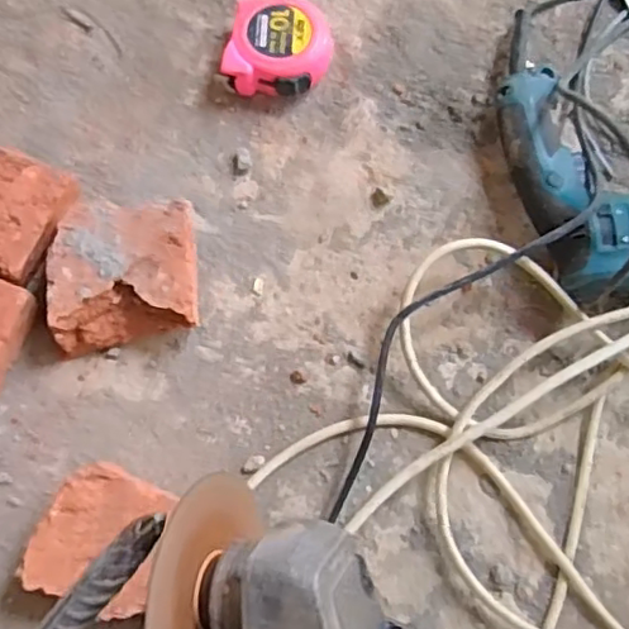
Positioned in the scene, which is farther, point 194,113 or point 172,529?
point 194,113

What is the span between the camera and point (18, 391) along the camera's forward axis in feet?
1.952

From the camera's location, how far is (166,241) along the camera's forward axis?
57.5cm

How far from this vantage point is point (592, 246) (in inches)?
22.81

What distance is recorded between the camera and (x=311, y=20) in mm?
628

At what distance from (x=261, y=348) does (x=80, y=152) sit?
0.729 ft

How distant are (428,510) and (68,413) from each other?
28.9 centimetres

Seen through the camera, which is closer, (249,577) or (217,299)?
(249,577)

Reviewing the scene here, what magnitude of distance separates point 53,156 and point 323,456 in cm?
33.0

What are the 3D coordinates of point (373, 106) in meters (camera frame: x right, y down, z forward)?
(0.054, -0.184, 0.654)

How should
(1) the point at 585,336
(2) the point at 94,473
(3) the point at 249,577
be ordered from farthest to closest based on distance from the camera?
(1) the point at 585,336 > (2) the point at 94,473 > (3) the point at 249,577

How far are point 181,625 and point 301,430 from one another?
1.042 ft

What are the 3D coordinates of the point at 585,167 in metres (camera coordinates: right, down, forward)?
(0.228, -0.123, 0.605)

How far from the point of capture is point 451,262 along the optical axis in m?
0.629

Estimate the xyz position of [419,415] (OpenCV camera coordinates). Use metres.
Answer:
(0.087, 0.082, 0.603)

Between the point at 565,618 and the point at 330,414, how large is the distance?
0.789 ft

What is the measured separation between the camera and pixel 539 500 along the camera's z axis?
1.929 ft

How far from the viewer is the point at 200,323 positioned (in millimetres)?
612

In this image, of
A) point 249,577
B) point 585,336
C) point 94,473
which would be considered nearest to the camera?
point 249,577

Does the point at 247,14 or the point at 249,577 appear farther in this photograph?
the point at 247,14

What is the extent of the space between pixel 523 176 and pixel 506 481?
0.252 metres

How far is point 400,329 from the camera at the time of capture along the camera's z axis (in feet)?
1.932

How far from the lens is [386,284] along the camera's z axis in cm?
62.7
